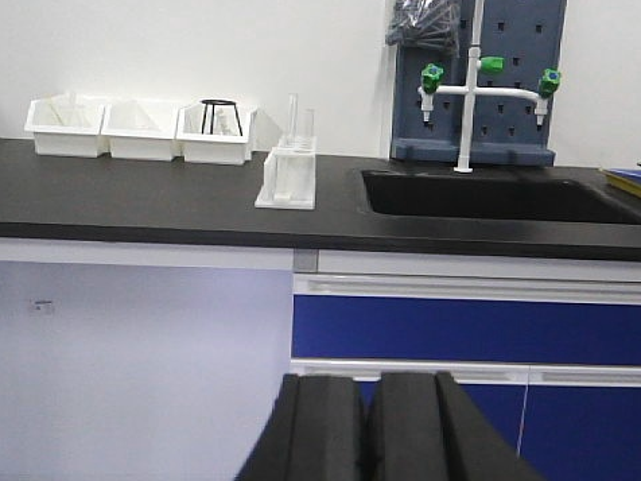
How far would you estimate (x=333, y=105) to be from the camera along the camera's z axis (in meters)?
1.674

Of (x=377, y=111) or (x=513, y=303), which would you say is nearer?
(x=513, y=303)

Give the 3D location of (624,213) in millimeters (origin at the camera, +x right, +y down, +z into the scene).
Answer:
(573, -51, 1236)

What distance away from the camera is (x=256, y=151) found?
5.512 feet

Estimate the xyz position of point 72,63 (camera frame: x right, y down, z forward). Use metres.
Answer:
(-0.591, -0.423, 1.657)

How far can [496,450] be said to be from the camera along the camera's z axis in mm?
90

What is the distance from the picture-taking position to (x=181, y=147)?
4.955ft

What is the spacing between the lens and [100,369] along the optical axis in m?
1.429

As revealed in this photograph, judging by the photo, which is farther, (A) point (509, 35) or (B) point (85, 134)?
(A) point (509, 35)

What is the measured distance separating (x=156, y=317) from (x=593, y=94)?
1.185 metres

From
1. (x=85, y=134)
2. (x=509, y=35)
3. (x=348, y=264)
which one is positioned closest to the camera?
(x=348, y=264)

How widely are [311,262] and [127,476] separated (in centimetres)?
79.8

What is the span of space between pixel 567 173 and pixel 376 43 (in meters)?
0.565

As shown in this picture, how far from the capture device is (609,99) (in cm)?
167.1

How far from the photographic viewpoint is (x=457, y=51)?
156.1 cm

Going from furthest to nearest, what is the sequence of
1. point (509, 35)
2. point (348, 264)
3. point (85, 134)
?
point (509, 35), point (85, 134), point (348, 264)

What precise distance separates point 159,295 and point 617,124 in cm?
120.4

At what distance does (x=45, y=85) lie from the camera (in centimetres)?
167.3

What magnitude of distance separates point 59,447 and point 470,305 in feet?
3.174

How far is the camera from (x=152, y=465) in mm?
1490

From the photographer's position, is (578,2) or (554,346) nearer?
(554,346)

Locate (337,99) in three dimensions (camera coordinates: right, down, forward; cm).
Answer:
(4.3, -35.3, 167.0)

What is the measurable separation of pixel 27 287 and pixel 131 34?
65.0 cm
